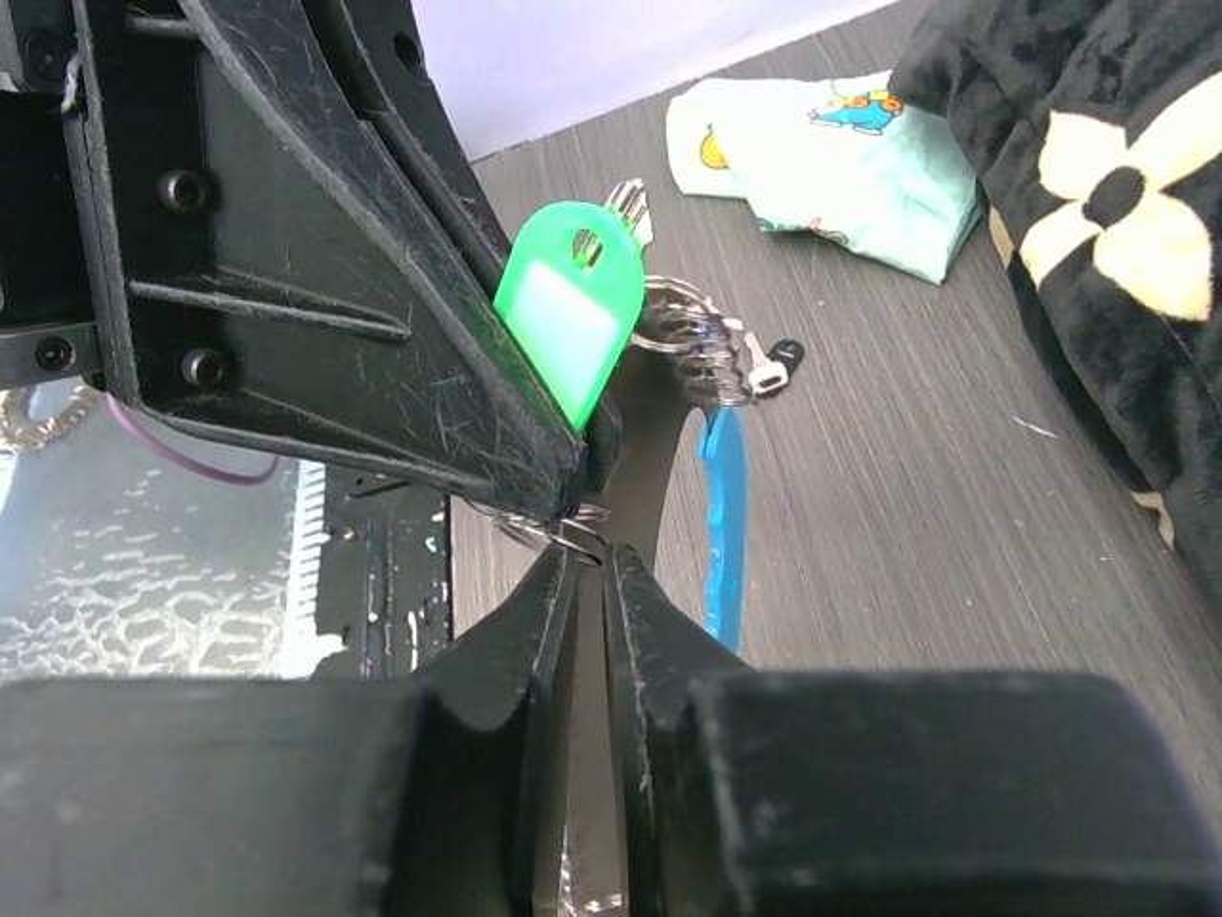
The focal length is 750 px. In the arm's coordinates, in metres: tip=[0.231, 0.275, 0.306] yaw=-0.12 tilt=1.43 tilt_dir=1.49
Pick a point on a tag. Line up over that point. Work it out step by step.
Tag: at (568, 316)
Going straight down, the gripper lands at: (589, 556)
Gap right in the picture ≈ 0.014 m (measured in the arm's xy plane; from this camera angle, the point appears left of the landing spot)
Gap up in the picture ≈ 0.013 m
Picture right, in the arm's axes = (cos(yaw), sin(yaw)) = (cos(-0.12), sin(-0.12)) = (0.993, -0.120)
Picture up, in the arm's axes = (-sin(yaw), cos(yaw)) = (0.120, 0.993)
Move = gap right × picture right + gap up × picture up = 0.014 × (0.993, -0.120) + 0.013 × (0.120, 0.993) = (0.015, 0.011) m
Target = tip + move = (0.231, 0.275) + (0.015, 0.011) = (0.246, 0.286) m
Length of the move = √(0.015² + 0.011²) = 0.019 m
Lined up before the move (within 0.02 m)? 0.019 < 0.02, so yes
